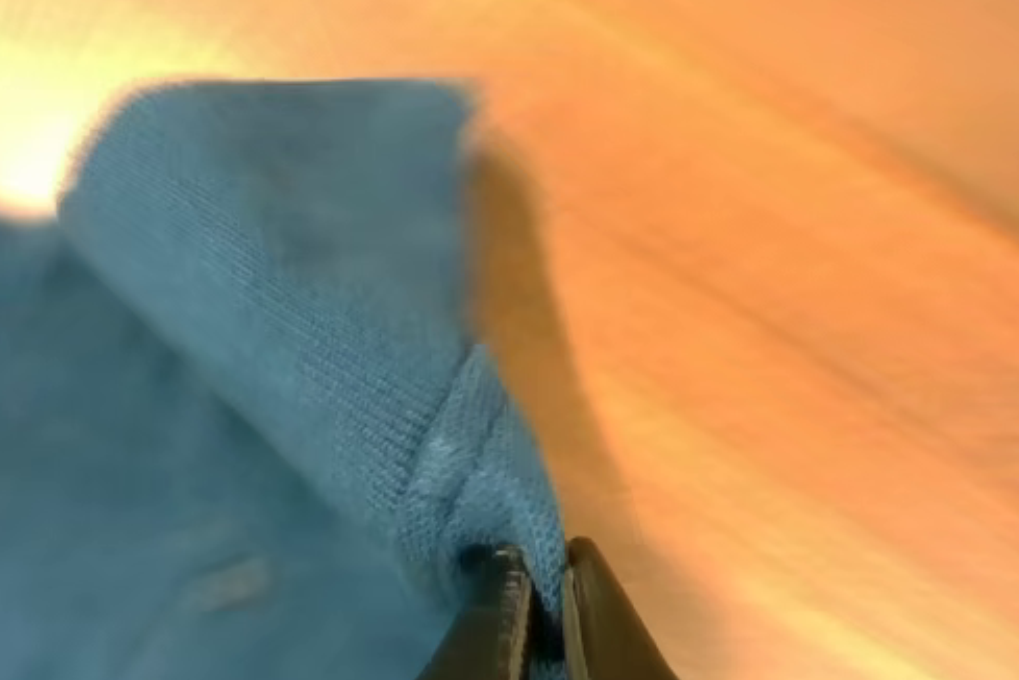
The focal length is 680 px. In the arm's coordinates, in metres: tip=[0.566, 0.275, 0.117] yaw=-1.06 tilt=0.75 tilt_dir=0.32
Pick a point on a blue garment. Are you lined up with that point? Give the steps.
Blue garment: pixel (219, 451)
Spot straight below the gripper: (490, 544)
Gap right in the picture ≈ -0.080 m
Gap up in the picture ≈ 0.025 m
Picture right, in the arm's axes = (cos(yaw), sin(yaw)) = (cos(-1.06), sin(-1.06)) = (0.489, -0.872)
Picture up, in the arm's axes = (-sin(yaw), cos(yaw)) = (0.872, 0.489)
Move = gap right × picture right + gap up × picture up = -0.080 × (0.489, -0.872) + 0.025 × (0.872, 0.489) = (-0.017, 0.082) m
Target = tip + move = (0.566, 0.275) + (-0.017, 0.082) = (0.549, 0.357) m
Distance to move = √((-0.017)² + 0.082²) = 0.084 m
Lined up (within 0.02 m)? 0.084 ≥ 0.02, so no
